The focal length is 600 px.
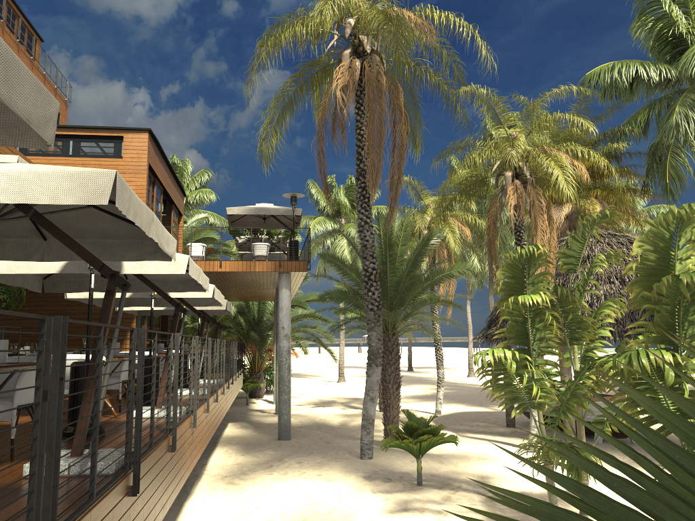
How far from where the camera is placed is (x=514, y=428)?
19.5 meters

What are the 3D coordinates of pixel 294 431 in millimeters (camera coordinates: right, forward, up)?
(-1636, 18718, -5667)

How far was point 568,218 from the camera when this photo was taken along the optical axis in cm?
2432

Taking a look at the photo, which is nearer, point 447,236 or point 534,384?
point 534,384

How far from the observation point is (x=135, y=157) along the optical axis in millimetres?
17272

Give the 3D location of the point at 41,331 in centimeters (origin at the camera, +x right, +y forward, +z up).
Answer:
(-131, 258, -35)

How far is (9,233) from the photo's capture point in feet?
18.1

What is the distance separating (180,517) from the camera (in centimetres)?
927

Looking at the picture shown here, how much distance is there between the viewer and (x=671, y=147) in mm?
21133

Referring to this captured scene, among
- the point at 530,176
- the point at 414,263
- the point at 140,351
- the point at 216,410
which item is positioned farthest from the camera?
the point at 530,176

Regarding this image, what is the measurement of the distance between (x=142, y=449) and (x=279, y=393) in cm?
1307

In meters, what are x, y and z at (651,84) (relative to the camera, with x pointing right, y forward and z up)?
(11.42, 22.63, 6.19)

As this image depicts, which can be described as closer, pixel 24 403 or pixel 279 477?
pixel 24 403

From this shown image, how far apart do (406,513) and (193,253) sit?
11.9 meters

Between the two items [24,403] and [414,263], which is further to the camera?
[414,263]

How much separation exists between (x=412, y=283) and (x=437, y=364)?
10501 mm

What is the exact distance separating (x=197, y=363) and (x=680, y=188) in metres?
18.9

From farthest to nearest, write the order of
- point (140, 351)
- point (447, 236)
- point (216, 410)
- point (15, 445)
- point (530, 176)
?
point (447, 236), point (530, 176), point (216, 410), point (140, 351), point (15, 445)

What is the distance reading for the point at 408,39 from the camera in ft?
41.3

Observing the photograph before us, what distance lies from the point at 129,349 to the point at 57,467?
1745mm

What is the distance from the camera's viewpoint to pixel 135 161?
17.3 metres

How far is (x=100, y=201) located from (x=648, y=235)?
4.86m

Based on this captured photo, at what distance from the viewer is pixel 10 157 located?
430 cm
